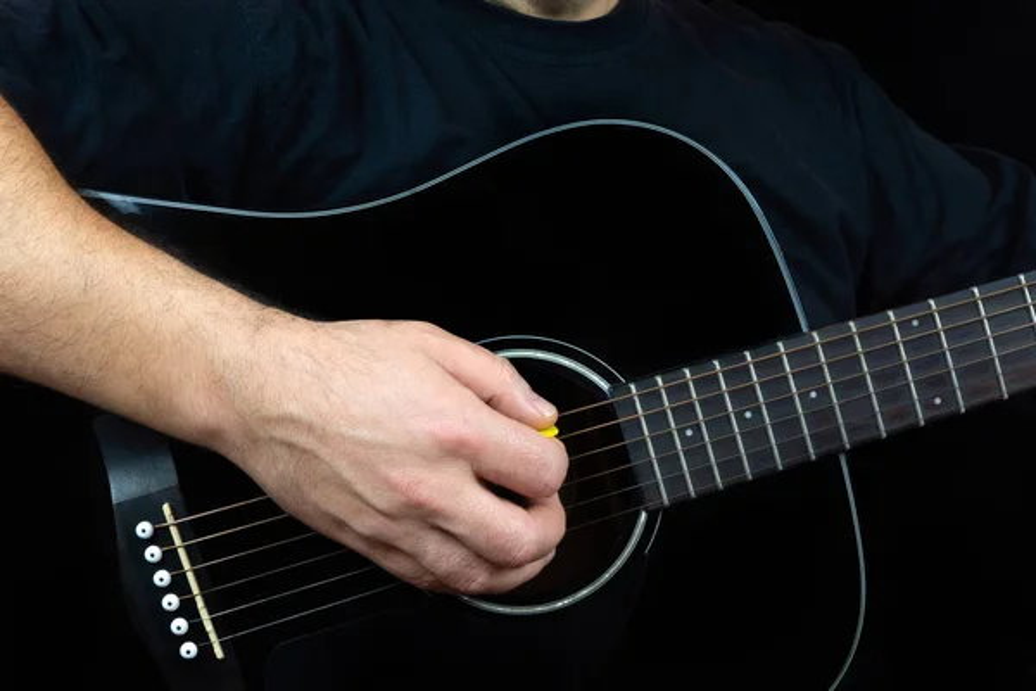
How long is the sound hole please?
approximately 9.1 cm

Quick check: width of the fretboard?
approximately 5.2 cm

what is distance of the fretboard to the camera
approximately 75.6 cm

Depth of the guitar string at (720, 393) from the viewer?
approximately 74.0 cm

